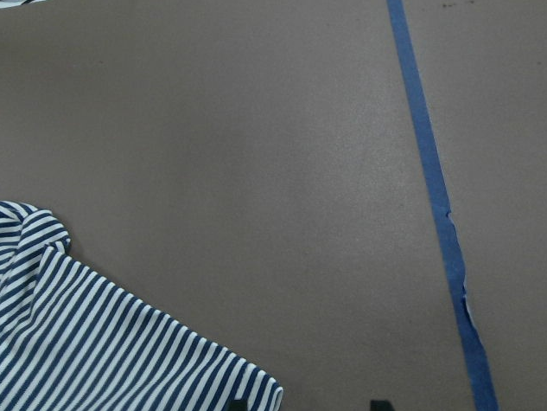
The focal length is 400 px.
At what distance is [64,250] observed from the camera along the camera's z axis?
23.9 cm

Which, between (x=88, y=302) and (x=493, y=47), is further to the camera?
(x=493, y=47)

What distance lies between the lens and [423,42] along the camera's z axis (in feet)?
0.861

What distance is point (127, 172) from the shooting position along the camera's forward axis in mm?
258

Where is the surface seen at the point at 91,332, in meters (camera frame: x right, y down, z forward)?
(-0.100, 0.070, 0.219)

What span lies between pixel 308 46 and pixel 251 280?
165mm

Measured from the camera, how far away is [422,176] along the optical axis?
22.7 centimetres

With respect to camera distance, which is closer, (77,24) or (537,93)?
(537,93)

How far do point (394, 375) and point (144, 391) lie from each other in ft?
0.409

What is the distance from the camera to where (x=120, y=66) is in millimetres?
294

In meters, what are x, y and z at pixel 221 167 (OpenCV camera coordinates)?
(-0.032, -0.024, 0.249)

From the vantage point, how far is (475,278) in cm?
20.3

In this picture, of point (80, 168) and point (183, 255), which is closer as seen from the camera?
point (183, 255)

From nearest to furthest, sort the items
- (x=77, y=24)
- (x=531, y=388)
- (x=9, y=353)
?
(x=531, y=388) < (x=9, y=353) < (x=77, y=24)

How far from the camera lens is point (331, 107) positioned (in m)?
0.254

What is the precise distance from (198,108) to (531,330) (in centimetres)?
22.8

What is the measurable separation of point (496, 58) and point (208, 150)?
0.191m

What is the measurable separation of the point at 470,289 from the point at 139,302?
6.87 inches

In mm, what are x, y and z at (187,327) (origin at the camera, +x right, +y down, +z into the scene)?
(-46, 65, 215)

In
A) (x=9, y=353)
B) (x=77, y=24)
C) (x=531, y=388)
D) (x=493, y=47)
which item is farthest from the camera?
(x=77, y=24)

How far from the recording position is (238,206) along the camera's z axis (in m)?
0.238

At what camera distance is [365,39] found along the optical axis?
27.1 centimetres

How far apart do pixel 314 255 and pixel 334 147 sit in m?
0.069
